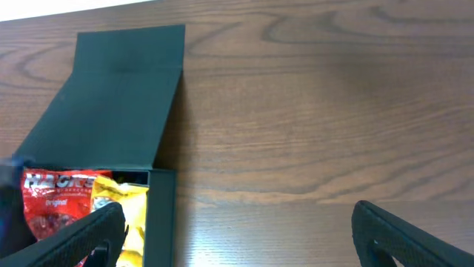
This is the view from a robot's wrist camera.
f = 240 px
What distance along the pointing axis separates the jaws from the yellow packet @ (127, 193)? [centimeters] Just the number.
15.4
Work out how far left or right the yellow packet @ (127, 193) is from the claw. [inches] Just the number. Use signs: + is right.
-5.0
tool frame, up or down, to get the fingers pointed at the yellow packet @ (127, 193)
down
